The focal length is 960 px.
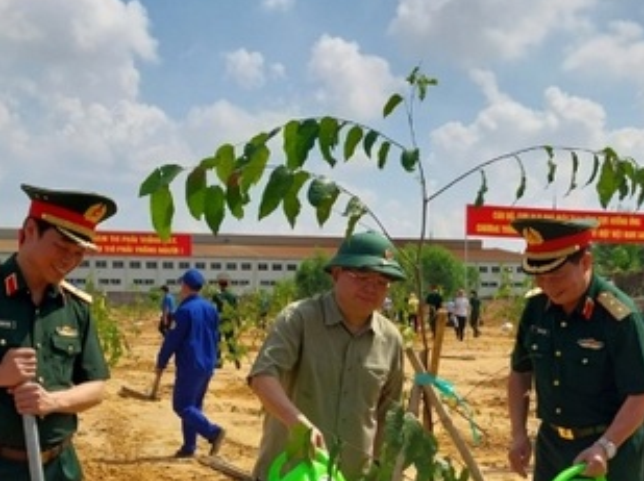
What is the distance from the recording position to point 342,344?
3.58 meters

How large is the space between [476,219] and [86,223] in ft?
95.1

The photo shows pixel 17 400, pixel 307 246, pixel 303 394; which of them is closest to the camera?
pixel 17 400

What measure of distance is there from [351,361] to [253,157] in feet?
4.15

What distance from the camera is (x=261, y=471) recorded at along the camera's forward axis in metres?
3.50

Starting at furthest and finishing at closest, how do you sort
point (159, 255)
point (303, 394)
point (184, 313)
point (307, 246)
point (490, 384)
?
1. point (307, 246)
2. point (159, 255)
3. point (490, 384)
4. point (184, 313)
5. point (303, 394)

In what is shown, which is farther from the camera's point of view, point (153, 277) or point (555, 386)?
point (153, 277)

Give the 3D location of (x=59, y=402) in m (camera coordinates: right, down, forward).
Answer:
(-0.85, 0.53, 3.14)

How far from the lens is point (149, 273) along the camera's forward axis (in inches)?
3147

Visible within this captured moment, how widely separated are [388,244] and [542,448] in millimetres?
1042

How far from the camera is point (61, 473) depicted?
3.27 meters

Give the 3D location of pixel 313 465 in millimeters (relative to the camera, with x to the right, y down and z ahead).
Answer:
(-24, 648, 2728)

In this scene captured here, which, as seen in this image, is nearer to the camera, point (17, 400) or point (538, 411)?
point (17, 400)

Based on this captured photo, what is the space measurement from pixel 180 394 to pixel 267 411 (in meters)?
5.76

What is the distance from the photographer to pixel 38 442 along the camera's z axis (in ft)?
10.2

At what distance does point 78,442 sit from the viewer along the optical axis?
9693 millimetres

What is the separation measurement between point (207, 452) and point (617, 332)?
6.67m

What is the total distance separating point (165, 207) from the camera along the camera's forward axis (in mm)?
2519

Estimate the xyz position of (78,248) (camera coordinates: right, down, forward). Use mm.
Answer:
(-800, 33, 3234)

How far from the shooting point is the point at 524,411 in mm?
3866

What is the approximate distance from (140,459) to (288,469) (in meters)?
6.52

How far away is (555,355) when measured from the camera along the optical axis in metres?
3.60

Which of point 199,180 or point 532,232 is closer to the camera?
point 199,180
